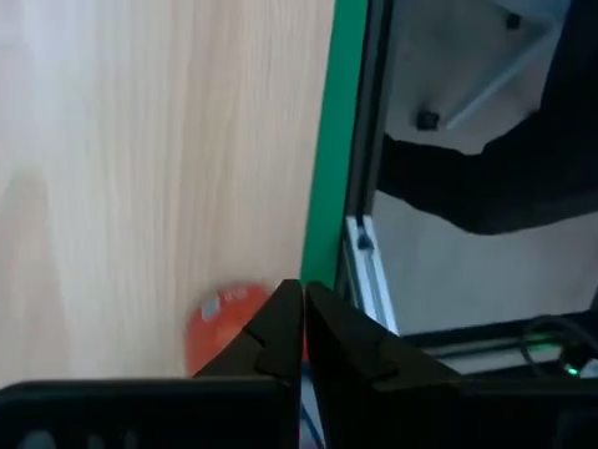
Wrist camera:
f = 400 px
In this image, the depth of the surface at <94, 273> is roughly 0.180 metres.
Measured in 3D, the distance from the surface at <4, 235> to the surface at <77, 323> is 0.054 metres.
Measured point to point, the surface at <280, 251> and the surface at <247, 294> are 0.028 metres apart.
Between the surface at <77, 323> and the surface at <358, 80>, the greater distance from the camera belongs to the surface at <358, 80>.
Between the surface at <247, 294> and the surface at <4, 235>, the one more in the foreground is the surface at <4, 235>.
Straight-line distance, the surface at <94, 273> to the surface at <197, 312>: 0.054 metres.
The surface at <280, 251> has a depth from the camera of 0.209 metres.
